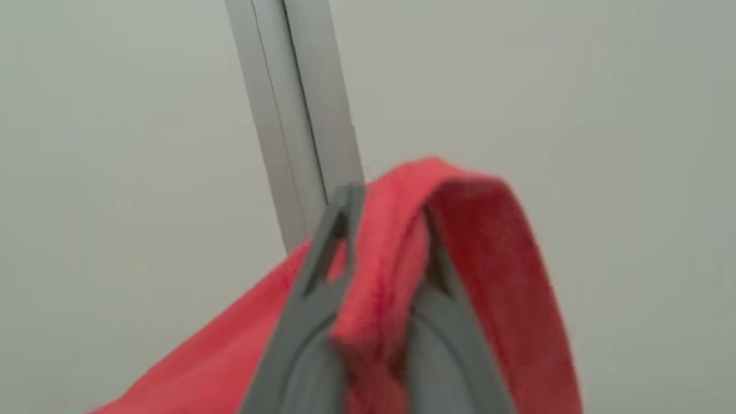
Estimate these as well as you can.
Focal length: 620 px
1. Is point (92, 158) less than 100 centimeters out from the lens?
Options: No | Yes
Yes
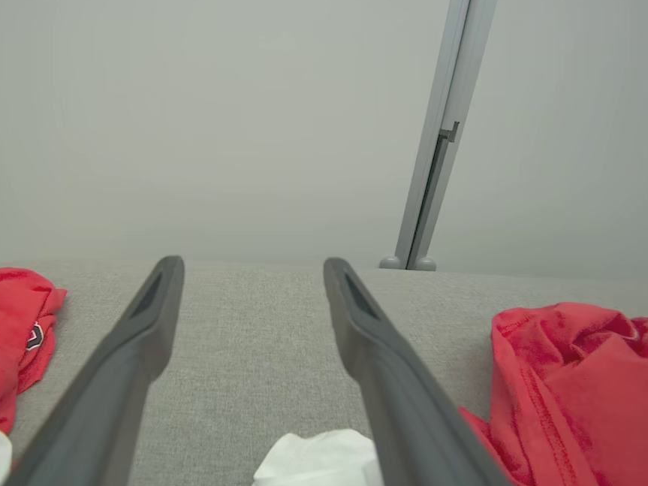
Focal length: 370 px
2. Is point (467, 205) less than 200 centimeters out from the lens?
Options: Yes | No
Yes
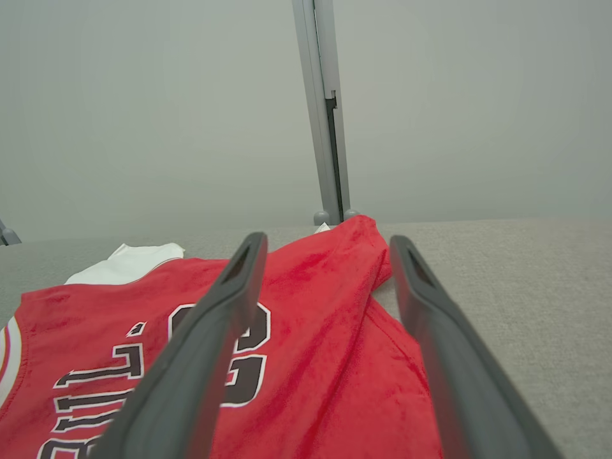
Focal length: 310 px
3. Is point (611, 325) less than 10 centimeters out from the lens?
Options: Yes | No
No
